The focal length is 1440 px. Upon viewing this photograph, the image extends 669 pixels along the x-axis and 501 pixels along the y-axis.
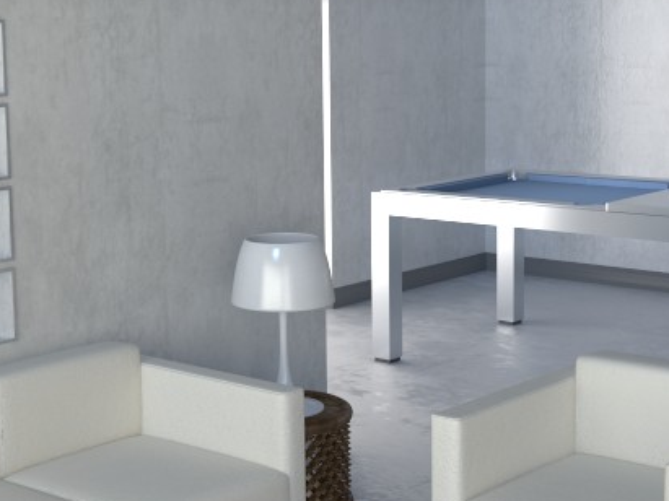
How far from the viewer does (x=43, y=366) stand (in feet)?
13.8

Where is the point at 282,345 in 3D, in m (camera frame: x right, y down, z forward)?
(-0.18, 0.32, 4.86)

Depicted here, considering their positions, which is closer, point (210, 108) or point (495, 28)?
point (210, 108)

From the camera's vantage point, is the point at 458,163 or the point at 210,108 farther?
the point at 458,163

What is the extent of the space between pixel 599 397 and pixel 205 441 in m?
1.16

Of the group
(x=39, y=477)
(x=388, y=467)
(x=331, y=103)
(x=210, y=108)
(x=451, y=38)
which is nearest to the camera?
(x=39, y=477)

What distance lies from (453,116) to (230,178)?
410 centimetres

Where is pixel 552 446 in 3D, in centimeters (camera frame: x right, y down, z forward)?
(62, 56, 426)

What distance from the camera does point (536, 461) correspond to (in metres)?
4.19

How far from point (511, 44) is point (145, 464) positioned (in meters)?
5.51

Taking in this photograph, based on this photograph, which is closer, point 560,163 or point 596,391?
point 596,391

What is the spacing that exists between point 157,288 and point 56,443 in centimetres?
78

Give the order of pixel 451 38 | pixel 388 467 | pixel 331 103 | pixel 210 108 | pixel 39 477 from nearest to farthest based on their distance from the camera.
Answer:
1. pixel 39 477
2. pixel 210 108
3. pixel 388 467
4. pixel 331 103
5. pixel 451 38

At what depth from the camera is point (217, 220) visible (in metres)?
5.05

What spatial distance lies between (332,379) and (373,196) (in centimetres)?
90

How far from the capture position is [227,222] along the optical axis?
5.09 meters

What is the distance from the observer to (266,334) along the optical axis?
5.31 m

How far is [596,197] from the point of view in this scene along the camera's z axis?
680 cm

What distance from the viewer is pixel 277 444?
4.18m

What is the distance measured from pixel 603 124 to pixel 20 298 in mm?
5133

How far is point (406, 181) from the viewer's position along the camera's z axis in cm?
867

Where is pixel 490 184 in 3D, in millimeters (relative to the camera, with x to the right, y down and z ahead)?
(777, -333, 7350)

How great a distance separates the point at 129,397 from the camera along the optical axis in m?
4.47
